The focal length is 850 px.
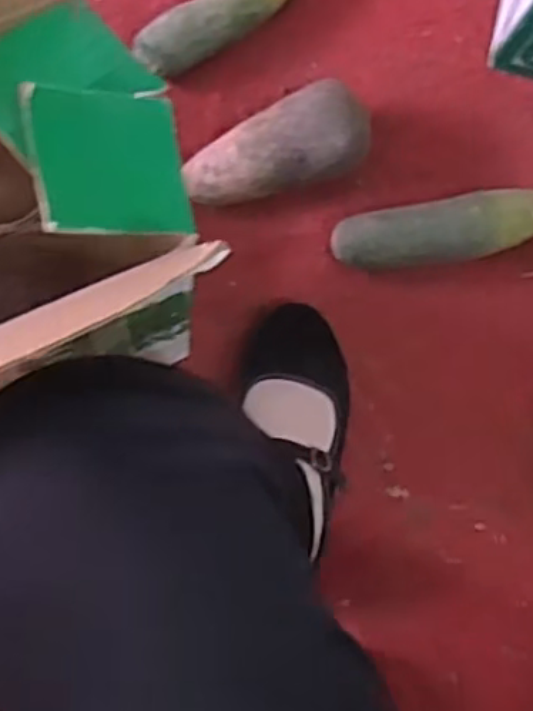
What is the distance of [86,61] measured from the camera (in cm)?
36.9

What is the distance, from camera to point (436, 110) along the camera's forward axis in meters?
0.784

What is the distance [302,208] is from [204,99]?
133 millimetres

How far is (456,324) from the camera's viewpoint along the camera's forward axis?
757 millimetres

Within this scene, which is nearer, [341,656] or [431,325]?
[341,656]

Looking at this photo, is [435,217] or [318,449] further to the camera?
[435,217]

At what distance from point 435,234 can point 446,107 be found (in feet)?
0.504

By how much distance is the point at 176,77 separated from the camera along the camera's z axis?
0.740 m

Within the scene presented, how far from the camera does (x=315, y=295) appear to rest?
0.738m

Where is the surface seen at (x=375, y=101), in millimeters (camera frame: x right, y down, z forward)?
(99, -231, 773)

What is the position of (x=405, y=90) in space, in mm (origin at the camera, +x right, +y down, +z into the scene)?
(126, -242, 778)

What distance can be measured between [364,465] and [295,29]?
1.315 feet

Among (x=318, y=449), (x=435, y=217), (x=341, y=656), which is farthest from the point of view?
(x=435, y=217)

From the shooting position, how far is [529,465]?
738 millimetres

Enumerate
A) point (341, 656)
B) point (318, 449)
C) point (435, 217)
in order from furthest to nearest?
point (435, 217) → point (318, 449) → point (341, 656)

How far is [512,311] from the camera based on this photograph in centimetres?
76.5

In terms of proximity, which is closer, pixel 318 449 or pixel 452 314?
pixel 318 449

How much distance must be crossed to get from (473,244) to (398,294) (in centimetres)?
7.9

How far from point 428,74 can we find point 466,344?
25.0 centimetres

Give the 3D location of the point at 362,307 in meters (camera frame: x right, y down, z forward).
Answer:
(0.083, -0.043, 0.747)

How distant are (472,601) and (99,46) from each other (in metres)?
0.539

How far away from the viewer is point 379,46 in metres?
0.782

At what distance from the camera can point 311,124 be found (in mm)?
703
